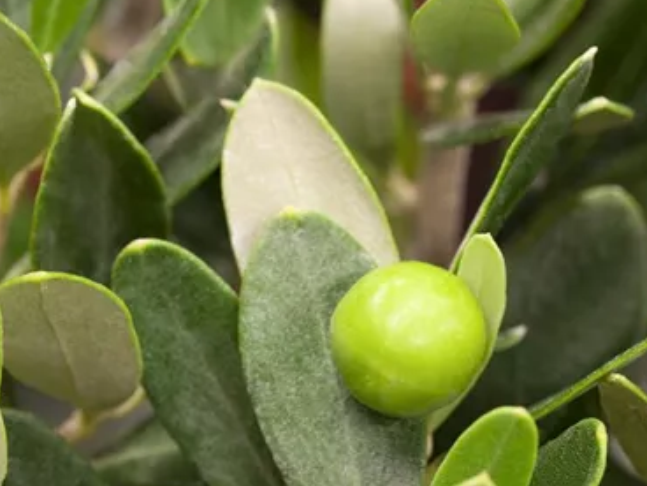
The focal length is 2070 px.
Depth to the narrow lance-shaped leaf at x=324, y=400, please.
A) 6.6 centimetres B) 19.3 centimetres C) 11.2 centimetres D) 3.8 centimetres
B
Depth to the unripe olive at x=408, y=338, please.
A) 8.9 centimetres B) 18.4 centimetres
B
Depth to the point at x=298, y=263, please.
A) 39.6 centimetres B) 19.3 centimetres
B
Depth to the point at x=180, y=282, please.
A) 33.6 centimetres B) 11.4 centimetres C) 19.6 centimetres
C
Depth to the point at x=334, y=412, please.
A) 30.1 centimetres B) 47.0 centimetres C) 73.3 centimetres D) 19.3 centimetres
D
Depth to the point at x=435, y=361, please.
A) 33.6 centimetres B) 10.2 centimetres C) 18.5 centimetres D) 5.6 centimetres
C
